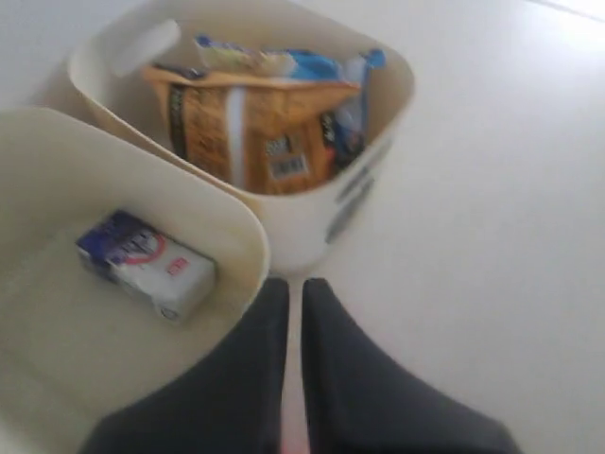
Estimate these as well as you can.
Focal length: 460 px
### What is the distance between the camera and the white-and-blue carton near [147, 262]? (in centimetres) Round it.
37 cm.

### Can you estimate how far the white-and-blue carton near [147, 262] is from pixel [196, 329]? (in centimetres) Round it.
7 cm.

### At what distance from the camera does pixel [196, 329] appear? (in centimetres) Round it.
37 cm.

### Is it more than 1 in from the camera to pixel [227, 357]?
Yes.

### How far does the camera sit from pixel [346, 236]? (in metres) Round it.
0.43 m.

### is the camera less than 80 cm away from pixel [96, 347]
Yes.

